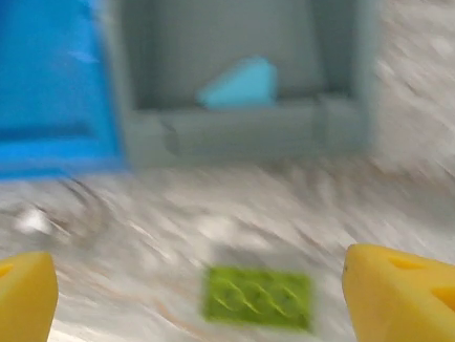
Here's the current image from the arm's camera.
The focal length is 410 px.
> How long is the green brick at (259, 296) (cm)? No need to be exact. Answer in a sentence.
In the real world, the longest dimension of the green brick at (259, 296) is about 6 cm.
